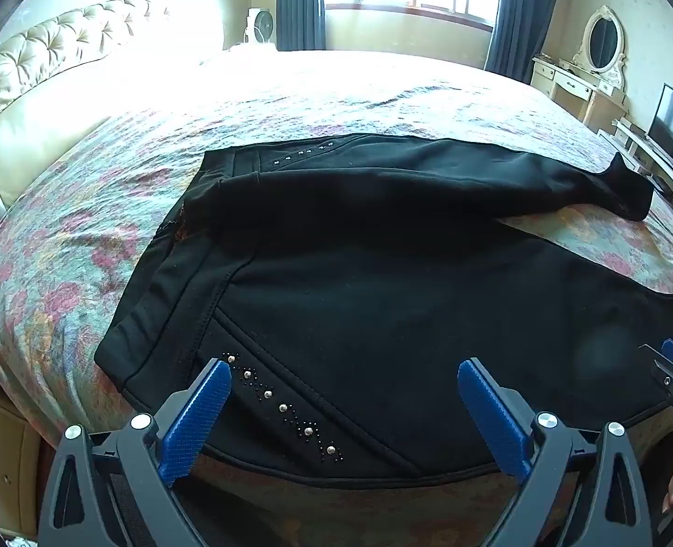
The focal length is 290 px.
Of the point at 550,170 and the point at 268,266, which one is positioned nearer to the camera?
the point at 268,266

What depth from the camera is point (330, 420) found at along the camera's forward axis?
145mm

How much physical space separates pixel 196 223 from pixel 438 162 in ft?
0.960

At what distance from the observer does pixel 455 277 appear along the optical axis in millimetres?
218

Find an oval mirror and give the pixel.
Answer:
(598, 49)

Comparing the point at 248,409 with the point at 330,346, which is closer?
the point at 248,409

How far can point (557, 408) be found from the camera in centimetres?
14.3

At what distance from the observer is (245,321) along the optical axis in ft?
0.602

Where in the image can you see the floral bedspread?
[88,230]

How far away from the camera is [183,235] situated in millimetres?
243

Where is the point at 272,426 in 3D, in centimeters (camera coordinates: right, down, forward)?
(-3.7, 8.5, 14.1)

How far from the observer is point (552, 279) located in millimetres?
217

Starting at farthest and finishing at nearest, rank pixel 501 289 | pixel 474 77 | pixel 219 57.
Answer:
pixel 219 57, pixel 474 77, pixel 501 289

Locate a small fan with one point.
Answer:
(260, 27)

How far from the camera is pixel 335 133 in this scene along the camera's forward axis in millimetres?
398

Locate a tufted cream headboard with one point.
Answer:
(42, 64)

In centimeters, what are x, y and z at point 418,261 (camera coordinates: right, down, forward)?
(6.8, -1.0, 22.8)

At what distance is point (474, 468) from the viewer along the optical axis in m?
0.125

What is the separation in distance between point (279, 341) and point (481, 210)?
23.4 cm

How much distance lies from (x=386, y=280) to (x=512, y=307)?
0.358 ft

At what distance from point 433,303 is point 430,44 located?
126.17 inches
